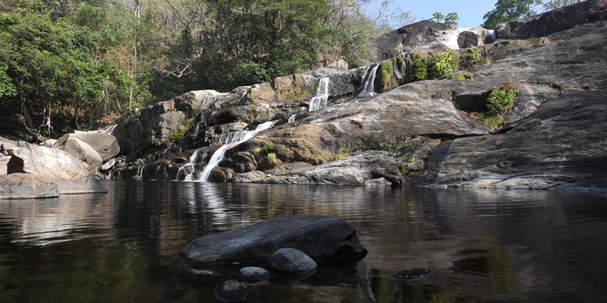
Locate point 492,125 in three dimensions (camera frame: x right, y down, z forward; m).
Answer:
(10.01, -1.38, 20.28)

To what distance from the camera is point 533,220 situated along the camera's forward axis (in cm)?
624

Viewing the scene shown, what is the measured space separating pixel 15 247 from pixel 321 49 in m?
39.8

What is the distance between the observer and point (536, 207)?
807 centimetres

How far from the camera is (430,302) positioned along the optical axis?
2715mm

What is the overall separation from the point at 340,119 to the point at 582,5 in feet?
90.6

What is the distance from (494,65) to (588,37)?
5759 millimetres

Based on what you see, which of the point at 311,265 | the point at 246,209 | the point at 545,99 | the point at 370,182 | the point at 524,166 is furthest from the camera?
the point at 545,99

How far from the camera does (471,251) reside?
4211mm

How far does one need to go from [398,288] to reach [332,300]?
59 centimetres

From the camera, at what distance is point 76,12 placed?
39.1 m

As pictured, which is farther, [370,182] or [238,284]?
[370,182]

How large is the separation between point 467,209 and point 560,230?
102 inches

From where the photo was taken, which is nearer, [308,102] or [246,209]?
[246,209]

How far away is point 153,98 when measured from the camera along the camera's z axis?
141ft

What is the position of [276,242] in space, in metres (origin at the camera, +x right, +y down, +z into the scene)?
(-0.29, 0.97, 4.06)

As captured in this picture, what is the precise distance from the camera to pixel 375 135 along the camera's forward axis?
20.8 metres

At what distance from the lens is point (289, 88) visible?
31.2 metres

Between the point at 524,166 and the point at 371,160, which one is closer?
the point at 524,166

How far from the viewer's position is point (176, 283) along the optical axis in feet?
10.4

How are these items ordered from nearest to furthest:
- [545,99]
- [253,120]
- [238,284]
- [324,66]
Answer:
1. [238,284]
2. [545,99]
3. [253,120]
4. [324,66]

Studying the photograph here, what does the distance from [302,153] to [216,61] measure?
2467cm

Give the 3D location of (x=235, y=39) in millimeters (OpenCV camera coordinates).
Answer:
(-7335, -12079, 41281)
